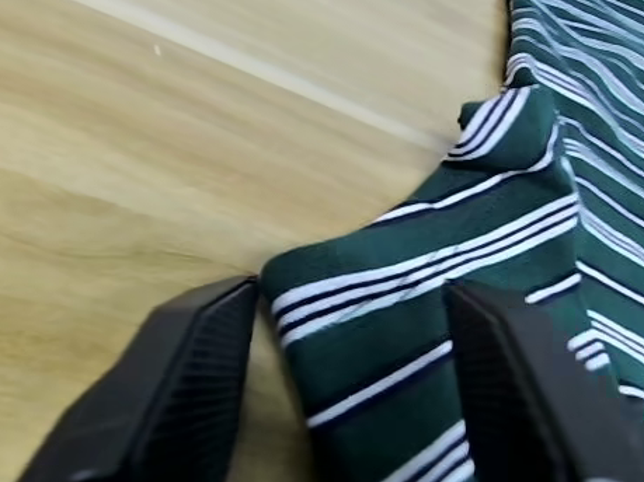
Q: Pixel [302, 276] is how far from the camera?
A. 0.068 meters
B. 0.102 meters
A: B
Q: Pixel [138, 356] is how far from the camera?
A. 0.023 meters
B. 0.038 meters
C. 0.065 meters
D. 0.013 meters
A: C
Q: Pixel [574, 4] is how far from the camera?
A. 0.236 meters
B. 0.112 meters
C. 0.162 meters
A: A
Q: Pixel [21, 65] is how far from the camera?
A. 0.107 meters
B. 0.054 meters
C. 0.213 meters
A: A
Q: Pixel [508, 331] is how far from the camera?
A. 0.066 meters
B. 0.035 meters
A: A
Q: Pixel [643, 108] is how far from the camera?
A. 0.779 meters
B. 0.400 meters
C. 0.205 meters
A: C
